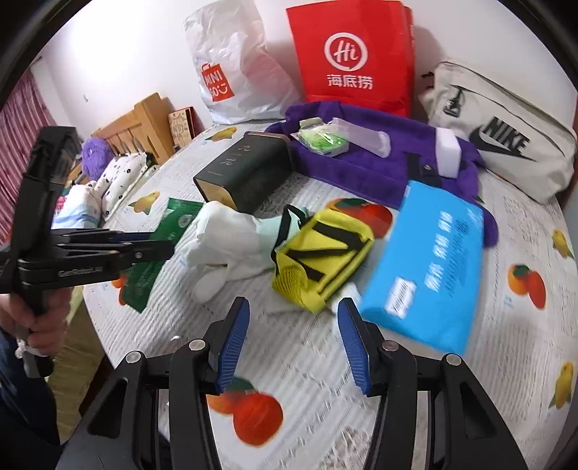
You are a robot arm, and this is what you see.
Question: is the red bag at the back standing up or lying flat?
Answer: It's standing upright.

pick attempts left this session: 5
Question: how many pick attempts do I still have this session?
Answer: 5 attempts

Question: What's the front-to-back distance from the blue soft tissue pack at (x=430, y=264) to point (x=354, y=142), relative to the camera?
Answer: around 17.1 centimetres

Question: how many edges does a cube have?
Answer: A cube has 12 edges.

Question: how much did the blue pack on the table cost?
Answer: Can't tell, the photo doesn't show what was paid for it.

Question: Is point (x=422, y=377) at a shallower depth than the spot at (x=224, y=235)?
Answer: yes

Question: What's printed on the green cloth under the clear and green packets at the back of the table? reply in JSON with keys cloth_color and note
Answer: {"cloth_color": "purple", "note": "the cloth under those packets is purple, not green, and no print is visible on it"}

Question: I'd like the distance from the camera to point (x=464, y=184).
Answer: around 22.8 centimetres

